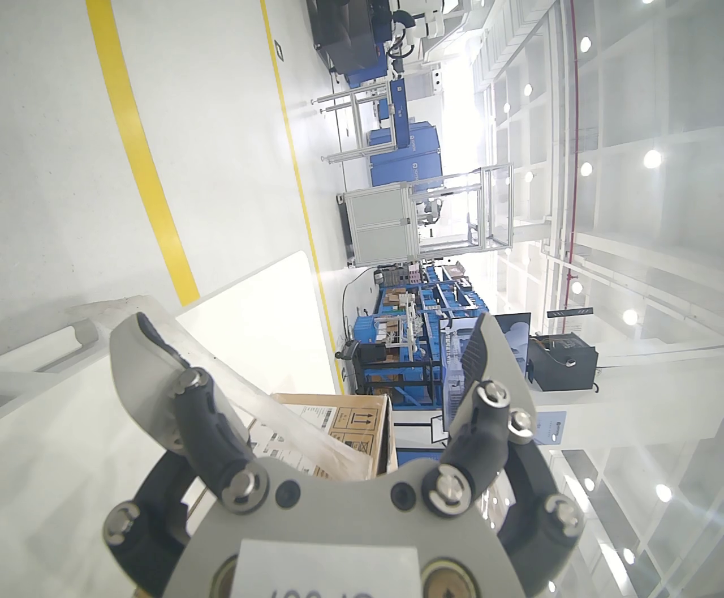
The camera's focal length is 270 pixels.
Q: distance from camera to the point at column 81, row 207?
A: 662 mm.
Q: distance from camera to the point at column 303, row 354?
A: 496 mm.
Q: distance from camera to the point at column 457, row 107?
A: 7098 mm.
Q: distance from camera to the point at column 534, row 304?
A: 6995 mm.
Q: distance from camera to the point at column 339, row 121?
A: 3889 mm.
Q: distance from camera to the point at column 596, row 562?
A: 4120 mm.
